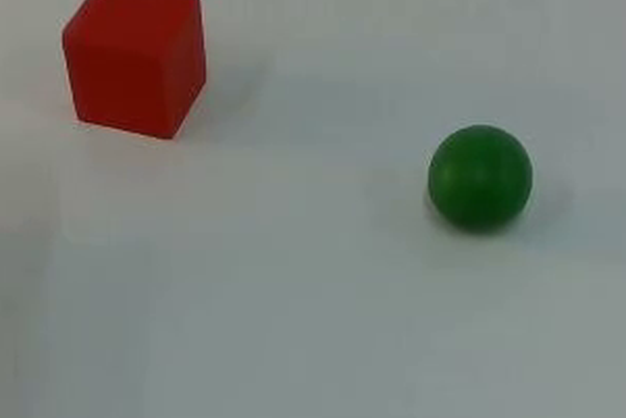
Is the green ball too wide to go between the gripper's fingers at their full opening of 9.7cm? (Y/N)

N

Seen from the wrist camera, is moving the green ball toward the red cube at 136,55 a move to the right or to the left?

left

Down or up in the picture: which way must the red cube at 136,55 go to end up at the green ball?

down

